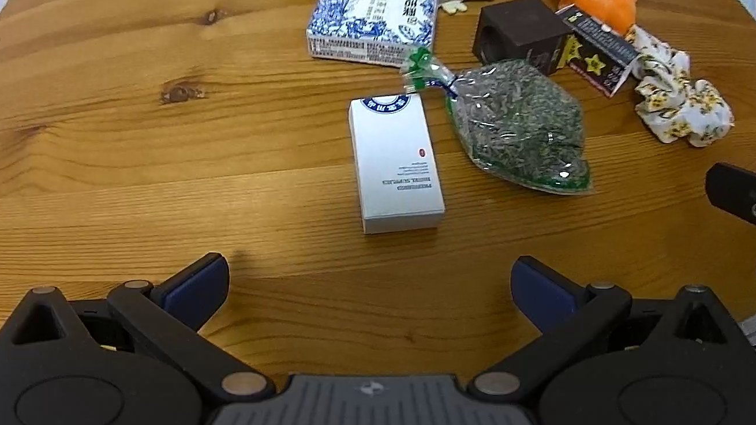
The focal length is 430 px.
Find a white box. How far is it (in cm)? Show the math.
Location: (396, 164)
Endpoints: (356, 167), (434, 157)
Size in pixels = √((434 - 356)² + (167 - 157)²) = 79 px
Physical size ≈ 3.3 cm
Depth = focal length · physical size / size in pixels = 430 · 3.3 / 79 = 18.0 cm
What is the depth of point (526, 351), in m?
0.068
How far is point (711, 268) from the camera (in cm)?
16.0
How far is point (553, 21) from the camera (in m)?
0.206
